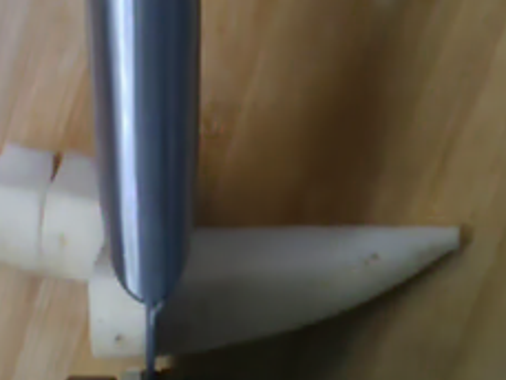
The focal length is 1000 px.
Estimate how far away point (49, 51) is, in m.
0.27
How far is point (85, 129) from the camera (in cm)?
27.6
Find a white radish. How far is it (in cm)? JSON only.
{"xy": [7, 219], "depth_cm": 26.0}
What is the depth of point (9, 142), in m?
0.28
